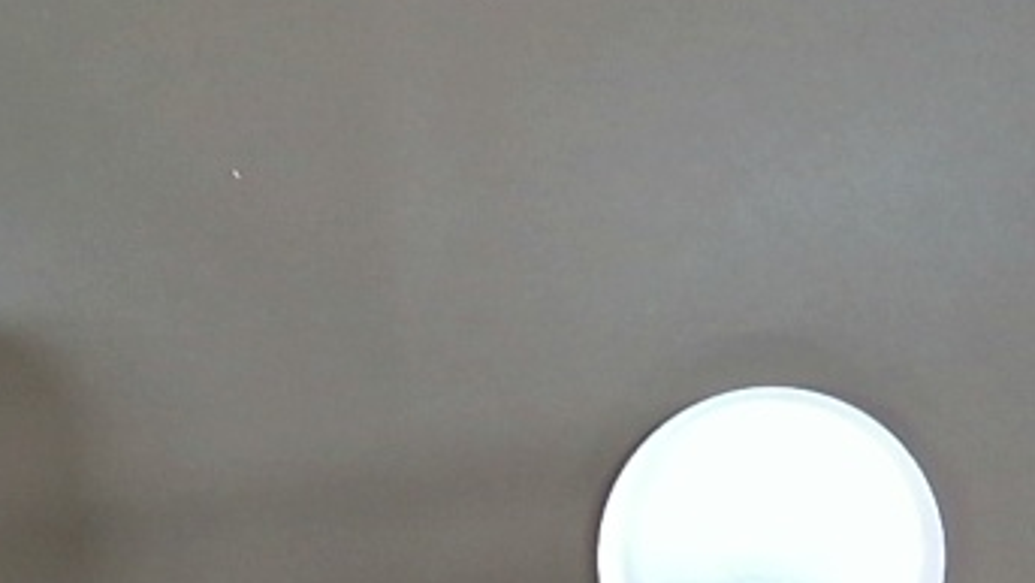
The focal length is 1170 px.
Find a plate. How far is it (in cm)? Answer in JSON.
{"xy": [770, 508], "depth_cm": 63.6}
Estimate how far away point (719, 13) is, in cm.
62.4
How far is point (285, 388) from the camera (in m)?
0.65
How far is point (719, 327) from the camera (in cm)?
63.5
